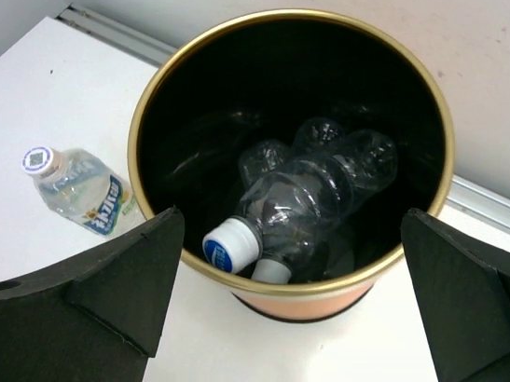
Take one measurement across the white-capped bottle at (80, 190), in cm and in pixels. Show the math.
Real span ~ 6.2 cm
Opposite edges: (61, 215), (103, 164)
Span in the image = sqrt((103 - 61)**2 + (215 - 164)**2) = 66 px
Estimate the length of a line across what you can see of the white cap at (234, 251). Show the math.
Real span ~ 2.9 cm
Opposite edges: (216, 227), (245, 266)
Span in the image = sqrt((245 - 216)**2 + (266 - 227)**2) = 49 px
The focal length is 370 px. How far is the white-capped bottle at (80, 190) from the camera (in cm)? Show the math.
Depth = focal length * real span / span in the image = 370 * 6.2 / 66 = 34.8 cm
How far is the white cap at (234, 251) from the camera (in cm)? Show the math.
Depth = focal length * real span / span in the image = 370 * 2.9 / 49 = 21.9 cm
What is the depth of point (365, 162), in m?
0.355
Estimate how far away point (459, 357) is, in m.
0.098
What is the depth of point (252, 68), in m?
0.334
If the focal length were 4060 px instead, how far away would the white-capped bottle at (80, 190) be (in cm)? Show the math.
Depth = focal length * real span / span in the image = 4060 * 6.2 / 66 = 381.4 cm
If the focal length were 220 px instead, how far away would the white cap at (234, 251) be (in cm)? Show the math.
Depth = focal length * real span / span in the image = 220 * 2.9 / 49 = 13.0 cm
